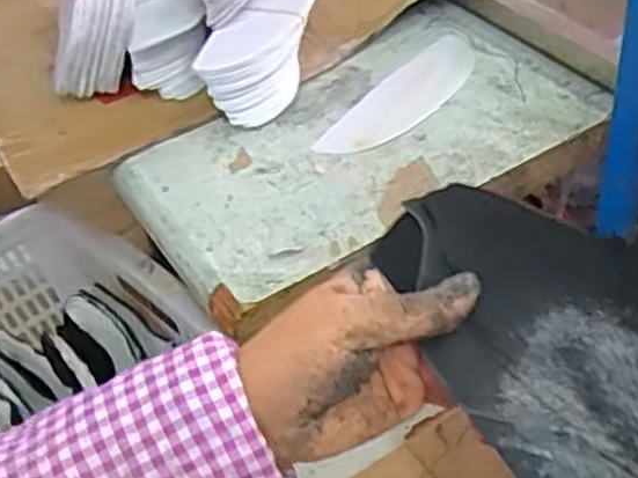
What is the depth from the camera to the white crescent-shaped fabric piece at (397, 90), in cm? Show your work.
Edge pixels: (316, 153), (466, 37)
True size parallel to the image plane ~ 17.8 cm
Size in the image = sqrt((466 - 316)**2 + (153 - 37)**2) = 190 px
Focal length ~ 770 px
Distance = focal length * true size / size in the image = 770 * 17.8 / 190 = 72.1 cm
